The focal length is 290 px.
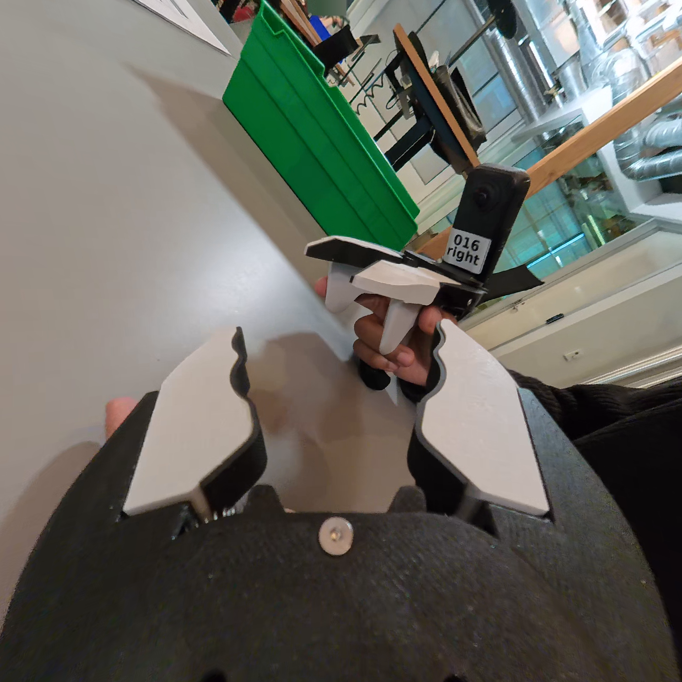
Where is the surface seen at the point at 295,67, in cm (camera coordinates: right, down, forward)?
(-4.9, -29.2, 30.5)

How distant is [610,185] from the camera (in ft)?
12.839

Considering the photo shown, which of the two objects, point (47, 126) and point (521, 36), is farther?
point (521, 36)

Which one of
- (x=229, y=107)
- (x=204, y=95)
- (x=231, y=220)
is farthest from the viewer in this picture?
(x=229, y=107)

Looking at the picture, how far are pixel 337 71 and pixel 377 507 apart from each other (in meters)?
4.712

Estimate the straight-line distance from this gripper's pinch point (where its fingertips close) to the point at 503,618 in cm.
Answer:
11.7

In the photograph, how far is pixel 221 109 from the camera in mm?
334

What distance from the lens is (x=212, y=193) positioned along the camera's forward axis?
240 millimetres

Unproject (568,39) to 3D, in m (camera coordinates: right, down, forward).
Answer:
(2.823, -3.734, 3.545)

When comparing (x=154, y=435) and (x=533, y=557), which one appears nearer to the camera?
(x=533, y=557)

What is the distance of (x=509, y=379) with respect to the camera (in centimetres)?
8.9

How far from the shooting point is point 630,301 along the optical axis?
241.8 cm

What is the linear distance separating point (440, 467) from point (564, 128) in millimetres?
5772

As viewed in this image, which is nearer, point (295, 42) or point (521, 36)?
point (295, 42)

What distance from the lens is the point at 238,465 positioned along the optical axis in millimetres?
68

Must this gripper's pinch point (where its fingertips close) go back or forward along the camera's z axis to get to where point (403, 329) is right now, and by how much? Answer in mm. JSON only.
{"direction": "forward", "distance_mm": 52}

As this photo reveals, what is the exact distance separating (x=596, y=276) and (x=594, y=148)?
58.39 inches

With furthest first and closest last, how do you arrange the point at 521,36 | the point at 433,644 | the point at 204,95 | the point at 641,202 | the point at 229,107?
1. the point at 521,36
2. the point at 641,202
3. the point at 229,107
4. the point at 204,95
5. the point at 433,644

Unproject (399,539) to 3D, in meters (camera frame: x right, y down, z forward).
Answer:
(0.010, 0.034, 0.049)

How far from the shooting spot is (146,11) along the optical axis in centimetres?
31.4

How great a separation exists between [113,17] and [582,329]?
3361 millimetres

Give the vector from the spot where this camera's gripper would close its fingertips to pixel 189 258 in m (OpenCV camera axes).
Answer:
(-0.097, -0.043, 0.041)

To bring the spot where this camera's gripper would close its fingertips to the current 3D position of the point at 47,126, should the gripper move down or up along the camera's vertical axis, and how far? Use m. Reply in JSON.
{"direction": "up", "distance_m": 0.106}

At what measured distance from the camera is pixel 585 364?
266.6cm

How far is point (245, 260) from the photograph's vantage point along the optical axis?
0.229 meters

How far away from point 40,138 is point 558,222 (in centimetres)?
642.6

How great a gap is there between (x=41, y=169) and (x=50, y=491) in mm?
152
